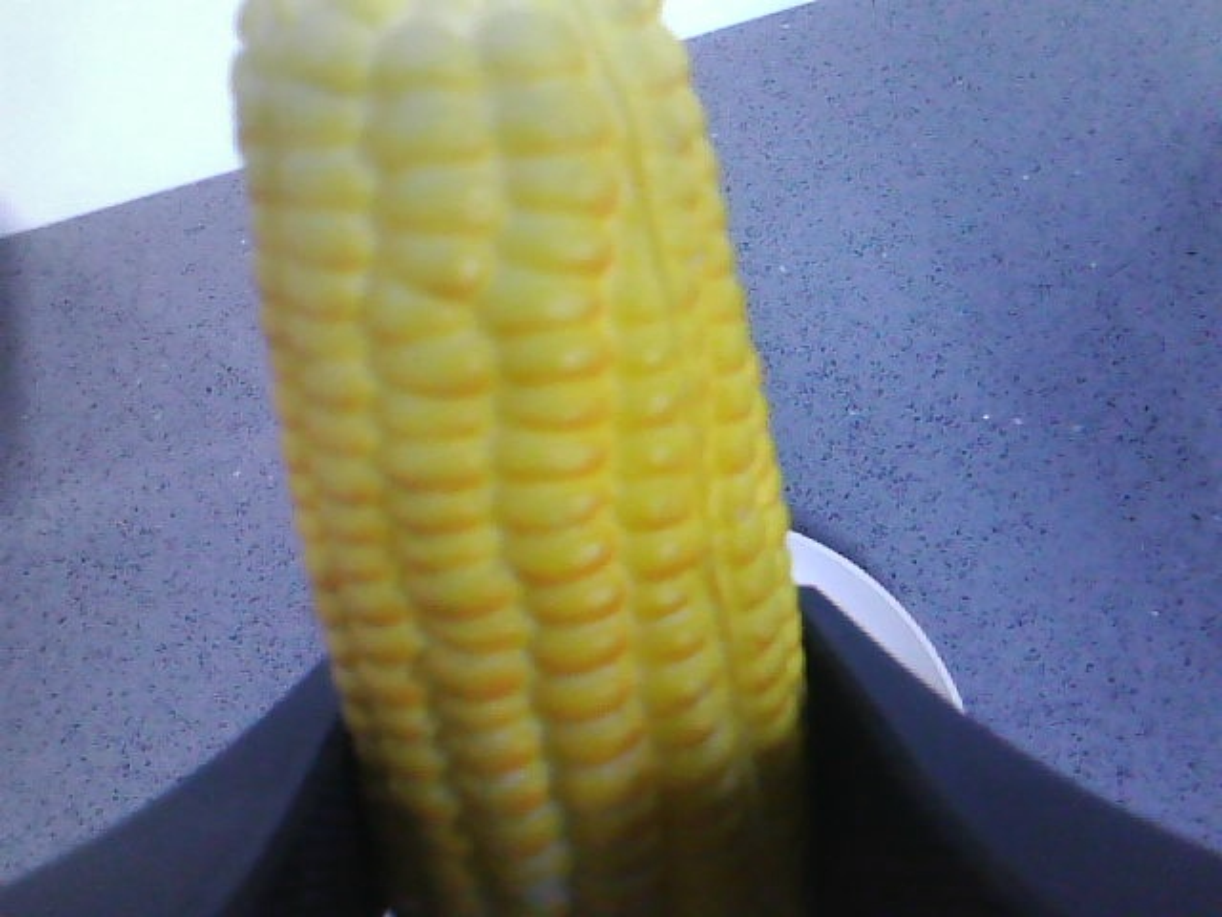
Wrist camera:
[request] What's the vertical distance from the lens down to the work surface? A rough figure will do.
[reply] 16 inches.
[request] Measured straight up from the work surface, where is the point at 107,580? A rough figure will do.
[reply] 0 inches.
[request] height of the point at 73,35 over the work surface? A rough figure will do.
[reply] 4 inches.
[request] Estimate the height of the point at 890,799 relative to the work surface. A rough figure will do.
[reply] 13 inches.
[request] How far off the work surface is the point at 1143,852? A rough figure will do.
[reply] 13 inches.
